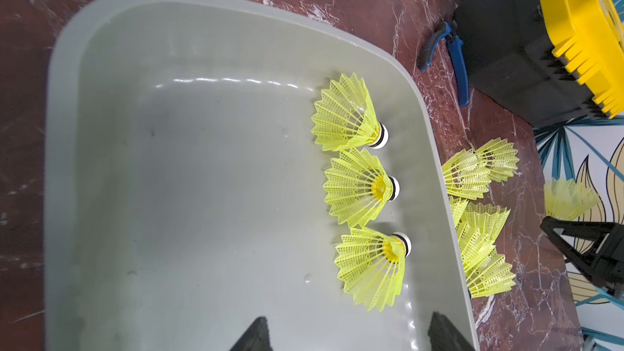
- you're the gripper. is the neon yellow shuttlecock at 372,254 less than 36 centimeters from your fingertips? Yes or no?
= Yes
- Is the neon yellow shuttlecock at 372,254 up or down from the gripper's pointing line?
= down
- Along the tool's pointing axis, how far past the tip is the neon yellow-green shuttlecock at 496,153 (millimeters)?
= 298
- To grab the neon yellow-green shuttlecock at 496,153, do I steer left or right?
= right
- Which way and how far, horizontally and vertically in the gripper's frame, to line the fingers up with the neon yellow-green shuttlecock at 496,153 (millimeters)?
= 218 to the right and 55 down
